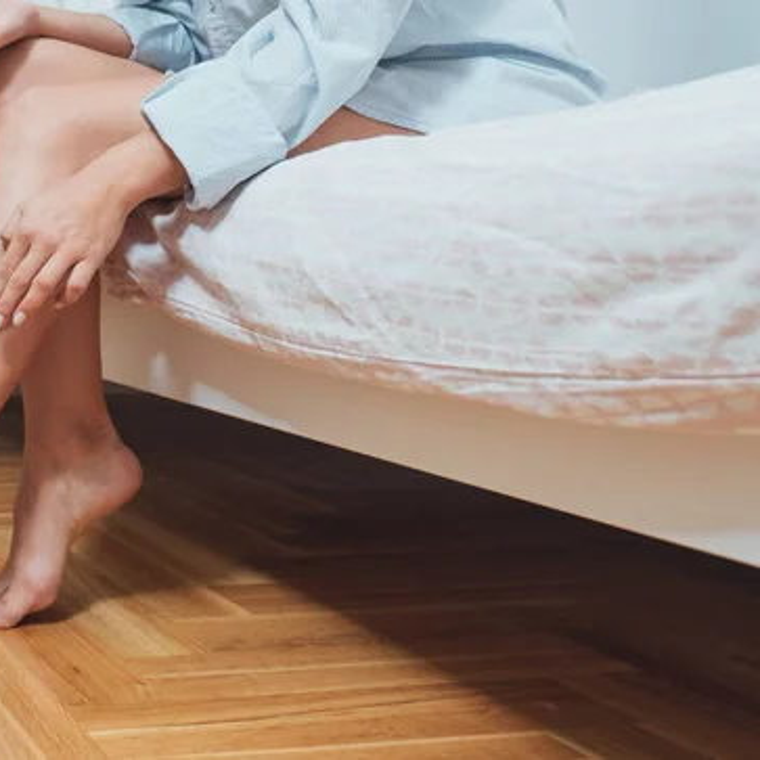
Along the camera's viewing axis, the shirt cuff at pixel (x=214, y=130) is 2.36 metres out.
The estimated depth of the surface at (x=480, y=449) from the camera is 2.09 metres.
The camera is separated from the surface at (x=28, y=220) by 2.29 metres.
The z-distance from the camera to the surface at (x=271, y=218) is 2.27 metres.
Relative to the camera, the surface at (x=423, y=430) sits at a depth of 2.19 metres.
